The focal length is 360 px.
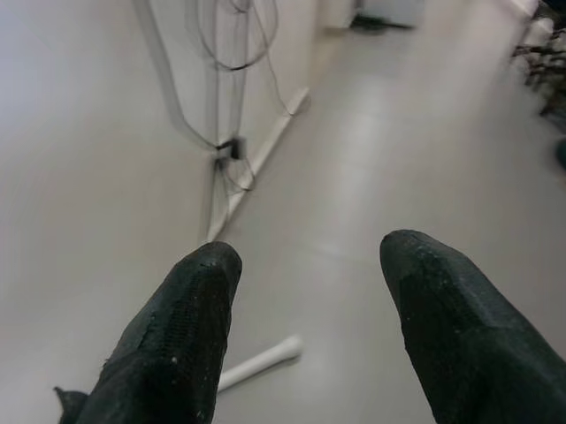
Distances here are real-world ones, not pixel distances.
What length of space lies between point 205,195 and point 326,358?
48.8cm

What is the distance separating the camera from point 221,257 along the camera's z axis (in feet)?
0.292

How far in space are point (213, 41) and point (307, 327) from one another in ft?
2.237

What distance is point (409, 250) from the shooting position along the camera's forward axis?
86 mm

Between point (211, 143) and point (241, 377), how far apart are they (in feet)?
1.757

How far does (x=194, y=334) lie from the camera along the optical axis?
6.6 cm

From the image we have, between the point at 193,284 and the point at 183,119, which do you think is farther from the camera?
the point at 183,119

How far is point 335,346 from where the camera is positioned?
879 mm

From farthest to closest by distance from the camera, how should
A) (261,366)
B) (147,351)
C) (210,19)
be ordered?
(261,366)
(210,19)
(147,351)

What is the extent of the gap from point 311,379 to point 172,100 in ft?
2.180

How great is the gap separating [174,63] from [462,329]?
0.627m

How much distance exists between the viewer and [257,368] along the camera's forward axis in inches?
32.31

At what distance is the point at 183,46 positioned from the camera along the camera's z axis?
1.964ft

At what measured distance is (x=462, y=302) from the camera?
0.066 m

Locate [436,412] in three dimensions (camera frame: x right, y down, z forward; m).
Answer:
(0.029, 0.038, 0.070)

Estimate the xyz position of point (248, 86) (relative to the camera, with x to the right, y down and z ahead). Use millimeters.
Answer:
(-103, -343, 955)

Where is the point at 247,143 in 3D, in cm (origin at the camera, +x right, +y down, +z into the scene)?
(-11.8, -21.3, 107.2)

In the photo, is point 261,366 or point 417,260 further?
point 261,366

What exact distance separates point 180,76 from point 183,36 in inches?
2.50

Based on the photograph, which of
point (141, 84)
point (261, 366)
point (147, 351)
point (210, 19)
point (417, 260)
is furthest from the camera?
point (261, 366)

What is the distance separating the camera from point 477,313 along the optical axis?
0.206 feet

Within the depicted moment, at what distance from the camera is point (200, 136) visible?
0.767 metres
